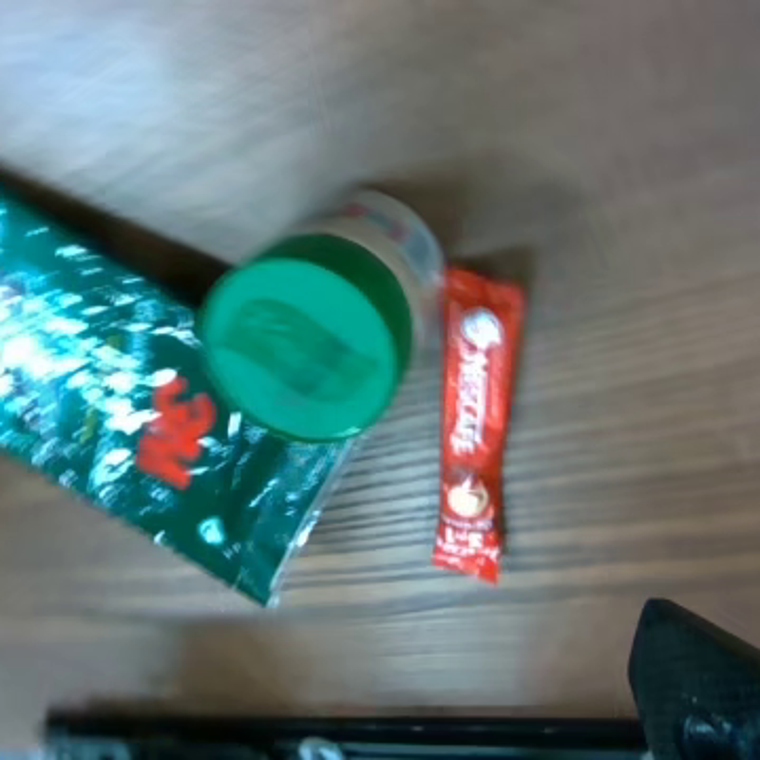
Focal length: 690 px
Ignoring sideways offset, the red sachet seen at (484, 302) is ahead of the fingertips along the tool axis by 0.181 meters.
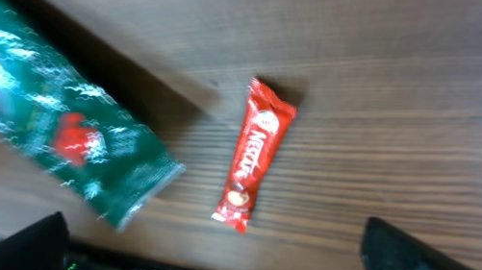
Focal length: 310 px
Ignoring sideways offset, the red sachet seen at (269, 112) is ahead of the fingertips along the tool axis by 0.112 meters.
